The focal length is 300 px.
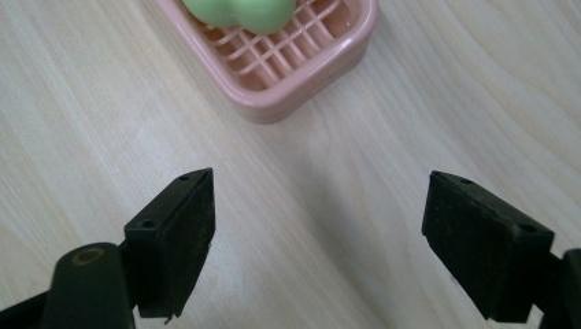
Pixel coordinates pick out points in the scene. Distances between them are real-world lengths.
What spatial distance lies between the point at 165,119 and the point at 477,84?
17.5cm

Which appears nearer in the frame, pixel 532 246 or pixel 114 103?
pixel 532 246

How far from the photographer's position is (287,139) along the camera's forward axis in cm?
16.6

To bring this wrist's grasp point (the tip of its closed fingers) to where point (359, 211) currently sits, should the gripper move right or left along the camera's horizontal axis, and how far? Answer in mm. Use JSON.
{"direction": "right", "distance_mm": 29}

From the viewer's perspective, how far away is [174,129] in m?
0.168

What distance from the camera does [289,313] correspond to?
16.4 cm

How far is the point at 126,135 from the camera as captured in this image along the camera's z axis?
16.9cm

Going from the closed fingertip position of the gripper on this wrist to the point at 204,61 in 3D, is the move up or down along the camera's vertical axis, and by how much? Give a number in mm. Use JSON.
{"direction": "up", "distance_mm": 53}

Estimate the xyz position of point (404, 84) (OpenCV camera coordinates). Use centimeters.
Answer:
(6.3, -4.4, 16.4)

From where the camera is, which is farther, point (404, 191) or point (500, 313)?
point (404, 191)

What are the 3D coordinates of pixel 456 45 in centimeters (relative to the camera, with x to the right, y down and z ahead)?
(9.2, -6.5, 16.3)

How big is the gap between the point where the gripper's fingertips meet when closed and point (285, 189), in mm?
55

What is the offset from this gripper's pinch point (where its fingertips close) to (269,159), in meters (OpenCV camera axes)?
(-0.020, -0.009, 0.054)

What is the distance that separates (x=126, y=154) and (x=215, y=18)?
0.303 feet

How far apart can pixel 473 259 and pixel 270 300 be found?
0.393 feet

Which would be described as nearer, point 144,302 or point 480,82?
point 144,302

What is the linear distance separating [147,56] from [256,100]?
0.274 ft

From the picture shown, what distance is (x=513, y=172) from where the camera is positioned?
0.161 metres

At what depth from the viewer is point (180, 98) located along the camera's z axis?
16.8cm

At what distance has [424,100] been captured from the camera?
0.537 feet

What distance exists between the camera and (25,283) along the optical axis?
0.170m

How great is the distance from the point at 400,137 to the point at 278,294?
0.359 feet

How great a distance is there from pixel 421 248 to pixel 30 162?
22.7cm

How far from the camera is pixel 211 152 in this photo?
0.548 ft

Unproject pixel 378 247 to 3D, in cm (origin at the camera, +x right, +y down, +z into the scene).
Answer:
(4.9, 4.6, 16.3)
